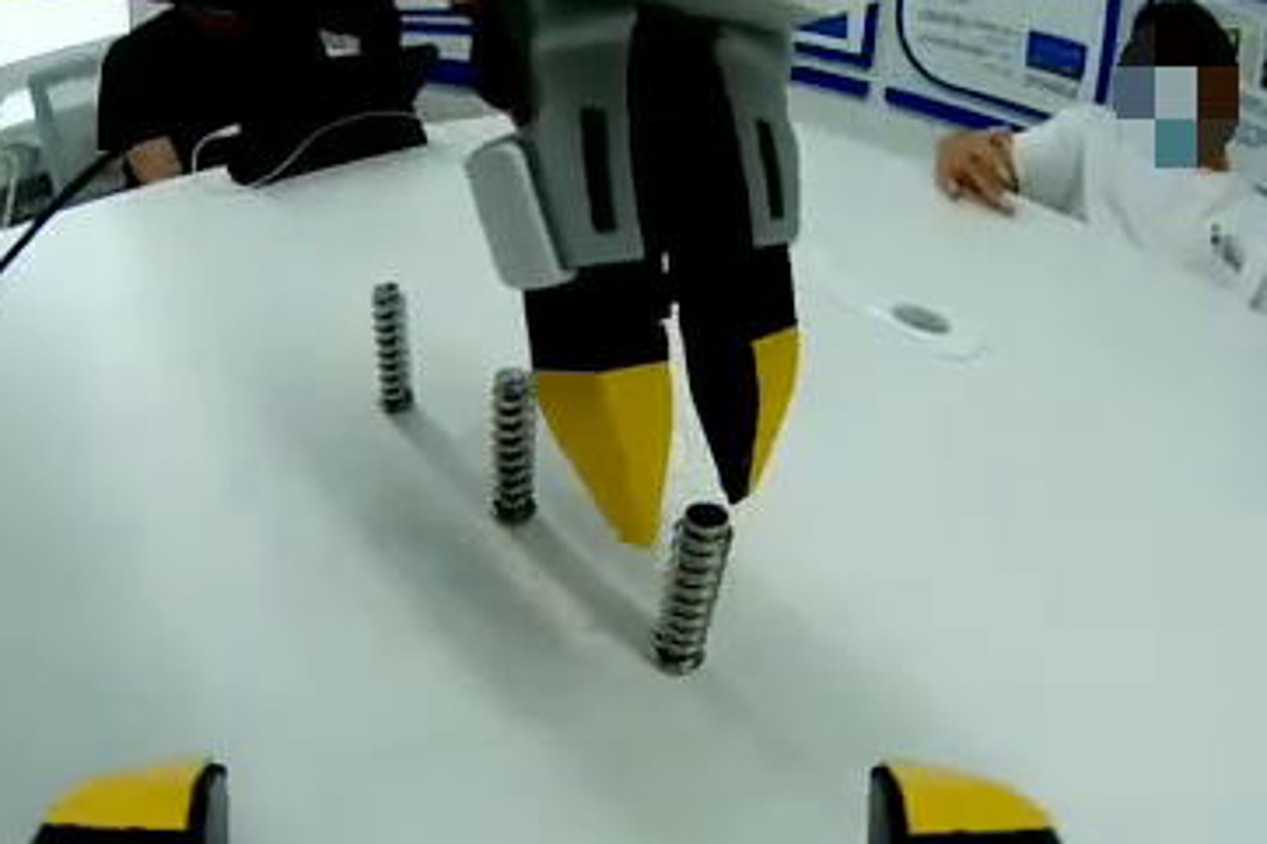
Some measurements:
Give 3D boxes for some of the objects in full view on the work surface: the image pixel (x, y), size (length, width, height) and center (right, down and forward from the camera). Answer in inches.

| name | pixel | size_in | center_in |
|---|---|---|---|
| metal spring | [701, 544] | [0.5, 0.5, 2.2] | [0.6, 1.9, 7.9] |

